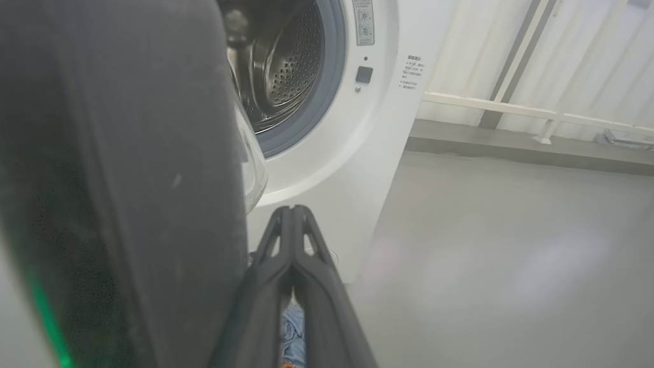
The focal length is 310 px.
Prompt: whats closer to the camera the surface at <518, 268> or the surface at <514, 16>
Response: surface at <518, 268>

Prompt: Is the surface at <613, 227> more remote from the camera than the surface at <567, 101>? (Y/N)
Response: N

Prompt: Give me the depth of the surface at <400, 58>. Give it in cm. Number only.
Response: 43.4

Prompt: Tell me how far into the scene the surface at <649, 235> sits, measured from the camera. Give it in cm. Number only.
Response: 117.2

Prompt: Would the surface at <343, 114> be more than 80 cm from the camera in this shot? (Y/N)
Response: N

